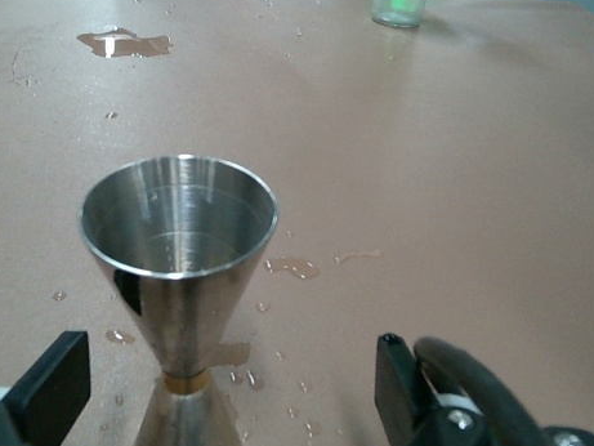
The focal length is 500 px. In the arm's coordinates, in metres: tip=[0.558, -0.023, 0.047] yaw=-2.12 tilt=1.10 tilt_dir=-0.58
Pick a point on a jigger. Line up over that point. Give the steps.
Jigger: pixel (178, 227)
Where the gripper would land: (232, 360)
Offset right in the picture ≈ -0.017 m
Offset up in the picture ≈ 0.010 m
Picture right, in the arm's axes = (cos(yaw), sin(yaw)) = (cos(-2.12), sin(-2.12)) = (-0.522, -0.853)
Picture up, in the arm's axes = (-sin(yaw), cos(yaw)) = (0.853, -0.522)
Move = offset right × picture right + offset up × picture up = -0.017 × (-0.522, -0.853) + 0.010 × (0.853, -0.522) = (0.017, 0.009) m
New position = tip + move = (0.558, -0.023) + (0.017, 0.009) = (0.575, -0.014) m
Length of the move = √(0.017² + 0.009²) = 0.019 m
Lined up to begin with (within 0.02 m)? 0.019 < 0.02, so yes
